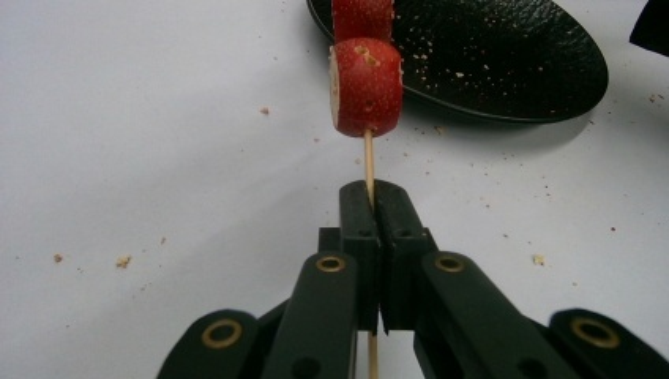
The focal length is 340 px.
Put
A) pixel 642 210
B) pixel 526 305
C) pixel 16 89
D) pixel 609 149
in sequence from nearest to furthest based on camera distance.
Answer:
1. pixel 526 305
2. pixel 16 89
3. pixel 642 210
4. pixel 609 149

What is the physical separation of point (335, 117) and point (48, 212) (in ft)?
0.391

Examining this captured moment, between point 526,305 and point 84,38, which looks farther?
point 84,38

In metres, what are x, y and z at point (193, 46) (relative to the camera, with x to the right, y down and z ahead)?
(-0.085, -0.085, 0.203)

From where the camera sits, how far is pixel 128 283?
121 mm

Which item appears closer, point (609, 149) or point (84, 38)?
point (84, 38)

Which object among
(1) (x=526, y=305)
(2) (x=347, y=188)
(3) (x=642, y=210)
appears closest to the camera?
(2) (x=347, y=188)

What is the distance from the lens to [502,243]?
0.158m

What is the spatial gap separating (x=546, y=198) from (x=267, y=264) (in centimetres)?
14.7

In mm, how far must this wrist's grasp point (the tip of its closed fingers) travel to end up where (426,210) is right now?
59

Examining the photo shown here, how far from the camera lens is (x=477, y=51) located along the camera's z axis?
239 millimetres

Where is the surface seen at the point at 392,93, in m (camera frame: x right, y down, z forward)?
(0.016, -0.026, 0.094)

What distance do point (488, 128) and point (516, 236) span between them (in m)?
0.073

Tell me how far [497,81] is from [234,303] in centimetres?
20.2

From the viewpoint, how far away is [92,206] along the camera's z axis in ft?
0.446

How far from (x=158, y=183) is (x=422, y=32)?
0.198m

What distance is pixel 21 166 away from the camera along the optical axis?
14.1cm

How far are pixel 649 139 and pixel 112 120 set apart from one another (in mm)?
322

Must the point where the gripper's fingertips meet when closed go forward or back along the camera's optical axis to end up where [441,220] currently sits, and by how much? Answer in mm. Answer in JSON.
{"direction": "forward", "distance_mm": 46}

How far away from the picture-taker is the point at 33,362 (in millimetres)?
104

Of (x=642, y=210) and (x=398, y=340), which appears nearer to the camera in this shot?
(x=398, y=340)

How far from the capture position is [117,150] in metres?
0.153

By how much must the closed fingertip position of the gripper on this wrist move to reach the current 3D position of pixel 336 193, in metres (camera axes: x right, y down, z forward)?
(-0.009, -0.006, 0.045)

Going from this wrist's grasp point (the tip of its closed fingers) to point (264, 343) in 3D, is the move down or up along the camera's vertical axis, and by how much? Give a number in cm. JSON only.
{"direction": "down", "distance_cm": 1.9}

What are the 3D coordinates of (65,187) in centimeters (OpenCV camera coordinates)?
(-11.0, -0.1, 13.9)

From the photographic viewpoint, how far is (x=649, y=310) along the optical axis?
150mm

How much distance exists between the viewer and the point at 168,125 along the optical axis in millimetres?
166
